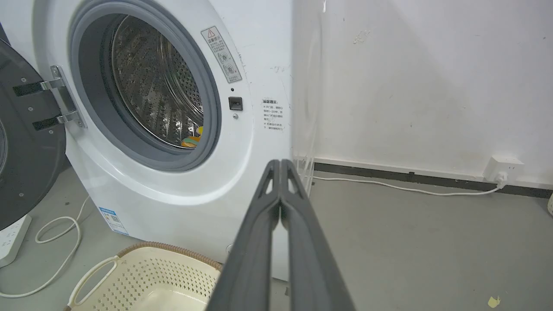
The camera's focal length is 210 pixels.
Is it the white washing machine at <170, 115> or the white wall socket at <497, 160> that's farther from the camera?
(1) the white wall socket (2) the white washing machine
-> (1) the white wall socket
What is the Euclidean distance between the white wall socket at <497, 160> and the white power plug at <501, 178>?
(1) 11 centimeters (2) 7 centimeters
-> (2) 7 centimeters
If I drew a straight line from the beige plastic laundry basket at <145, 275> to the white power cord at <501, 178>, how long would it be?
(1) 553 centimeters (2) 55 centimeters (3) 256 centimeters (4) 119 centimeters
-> (4) 119 centimeters
